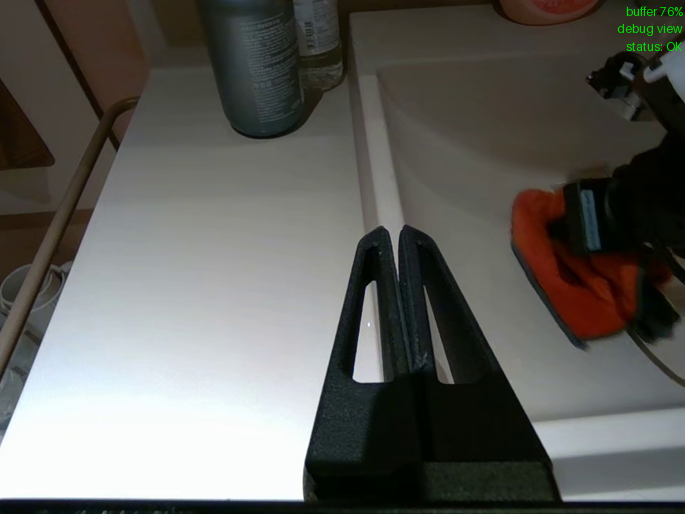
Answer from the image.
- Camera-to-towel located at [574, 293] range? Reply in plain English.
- Roughly 33.4cm.
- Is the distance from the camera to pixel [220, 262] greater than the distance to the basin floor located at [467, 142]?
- No
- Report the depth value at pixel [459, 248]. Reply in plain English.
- It's 38.7cm away.
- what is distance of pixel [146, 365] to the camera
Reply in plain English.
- That's 29.6cm.
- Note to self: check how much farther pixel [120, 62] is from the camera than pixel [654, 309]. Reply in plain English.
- 21.3cm, approximately.
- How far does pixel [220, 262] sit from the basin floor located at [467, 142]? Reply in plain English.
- Straight line: 26.6cm.
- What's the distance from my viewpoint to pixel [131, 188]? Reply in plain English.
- Around 40.1cm.
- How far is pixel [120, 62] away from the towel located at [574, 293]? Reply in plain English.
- It comes to 54.1cm.
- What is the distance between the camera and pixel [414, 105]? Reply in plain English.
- Its depth is about 43.3cm.
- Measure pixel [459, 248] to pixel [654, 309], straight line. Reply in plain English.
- My estimate is 14.9cm.
